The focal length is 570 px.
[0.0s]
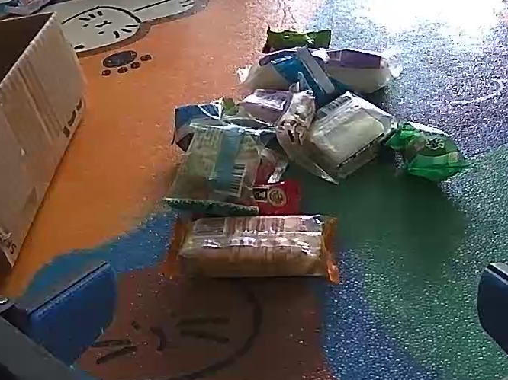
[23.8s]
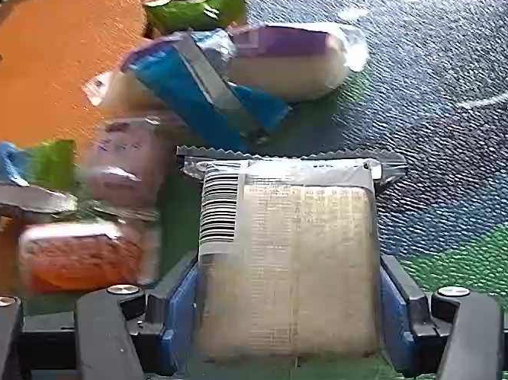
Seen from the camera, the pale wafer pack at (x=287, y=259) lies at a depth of thirteen centimetres.
